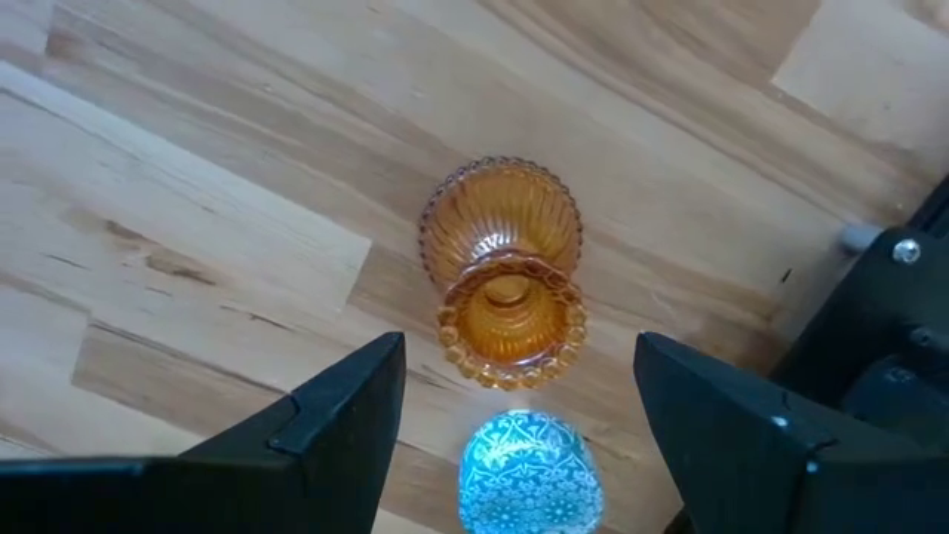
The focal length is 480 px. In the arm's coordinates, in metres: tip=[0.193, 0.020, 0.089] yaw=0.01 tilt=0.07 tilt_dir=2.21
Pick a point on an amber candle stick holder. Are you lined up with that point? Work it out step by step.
Amber candle stick holder: at (501, 229)
Spot straight below the gripper: (524, 311)
Error right in the image ≈ -0.007 m
Error up in the image ≈ 0.015 m
Image right, in the arm's axes = (cos(yaw), sin(yaw)) = (cos(0.01), sin(0.01)) = (1.000, 0.010)
Image up, in the arm's axes = (-sin(yaw), cos(yaw)) = (-0.010, 1.000)
Move = error right × image right + error up × image up = -0.007 × (1.000, 0.010) + 0.015 × (-0.010, 1.000) = (-0.007, 0.015) m
Goal = tip + move = (0.193, 0.020) + (-0.007, 0.015) = (0.186, 0.035) m
Length of the move = √((-0.007)² + 0.015²) = 0.017 m
Lined up (within 0.02 m)? 0.017 < 0.02, so yes
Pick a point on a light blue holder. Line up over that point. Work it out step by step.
Light blue holder: at (528, 481)
Spot straight below the gripper: (524, 311)
Error right in the image ≈ 0.006 m
Error up in the image ≈ -0.093 m
Image right, in the arm's axes = (cos(yaw), sin(yaw)) = (cos(0.01), sin(0.01)) = (1.000, 0.010)
Image up, in the arm's axes = (-sin(yaw), cos(yaw)) = (-0.010, 1.000)
Move = error right × image right + error up × image up = 0.006 × (1.000, 0.010) + (-0.093) × (-0.010, 1.000) = (0.007, -0.093) m
Goal = tip + move = (0.193, 0.020) + (0.007, -0.093) = (0.200, -0.073) m
Length of the move = √(0.007² + (-0.093)²) = 0.093 m
Lined up already (within 0.02 m)? 0.093 ≥ 0.02, so no
